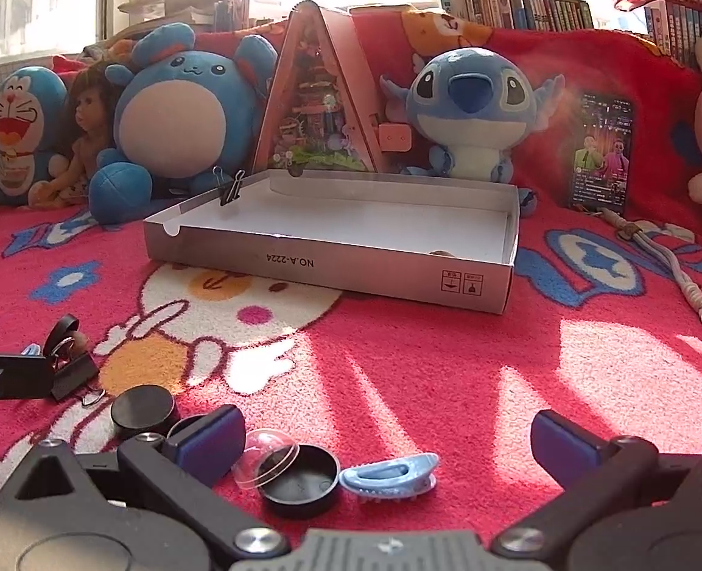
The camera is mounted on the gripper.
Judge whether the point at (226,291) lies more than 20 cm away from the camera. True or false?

True

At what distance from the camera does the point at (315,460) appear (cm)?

Approximately 17.2 cm

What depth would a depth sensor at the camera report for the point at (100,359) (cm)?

Approximately 24.5 cm

